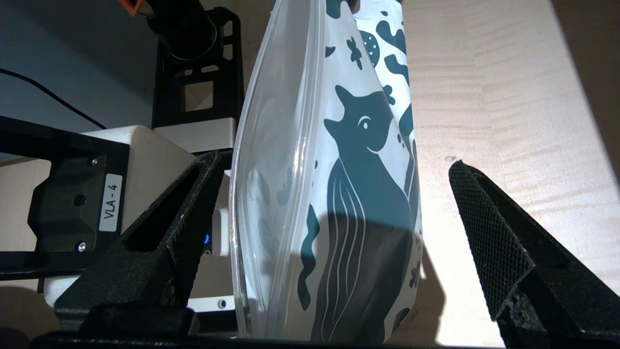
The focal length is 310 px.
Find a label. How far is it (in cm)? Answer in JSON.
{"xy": [108, 218], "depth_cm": 20.9}
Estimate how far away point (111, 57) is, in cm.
87.5
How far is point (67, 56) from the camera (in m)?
0.833
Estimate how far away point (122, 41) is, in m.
0.839
